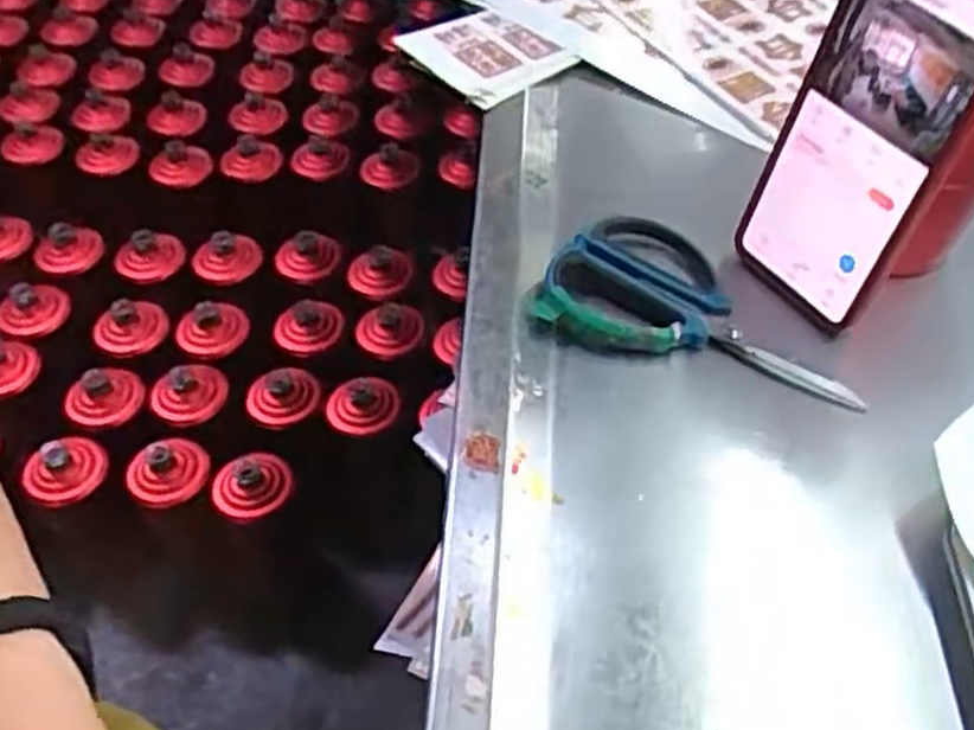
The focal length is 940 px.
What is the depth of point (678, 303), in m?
0.464
